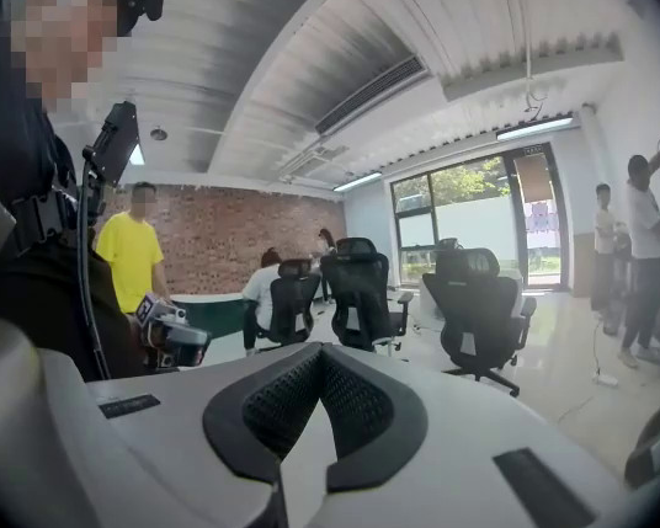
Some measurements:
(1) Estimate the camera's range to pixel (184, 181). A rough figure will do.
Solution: about 345 cm
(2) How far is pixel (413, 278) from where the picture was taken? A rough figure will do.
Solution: about 596 cm
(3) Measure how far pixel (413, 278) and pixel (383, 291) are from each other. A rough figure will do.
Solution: about 496 cm
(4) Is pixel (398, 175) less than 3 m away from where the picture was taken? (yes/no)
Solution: no
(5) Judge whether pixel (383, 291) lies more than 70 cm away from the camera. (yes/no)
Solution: yes
